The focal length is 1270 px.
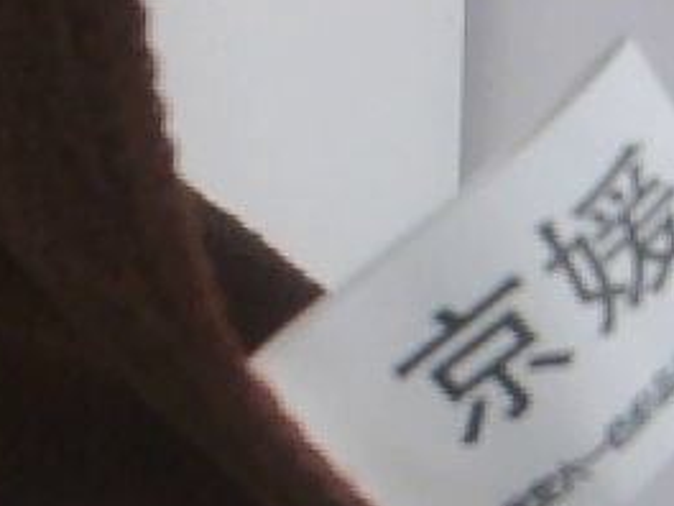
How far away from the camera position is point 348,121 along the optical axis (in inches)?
24.64

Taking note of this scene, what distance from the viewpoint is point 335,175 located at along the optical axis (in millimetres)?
616

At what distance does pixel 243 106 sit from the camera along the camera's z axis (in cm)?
56.7

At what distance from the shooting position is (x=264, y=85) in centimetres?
57.8

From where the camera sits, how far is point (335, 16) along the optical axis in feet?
2.045

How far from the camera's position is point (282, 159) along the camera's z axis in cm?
58.4

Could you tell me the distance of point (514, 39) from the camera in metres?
0.708
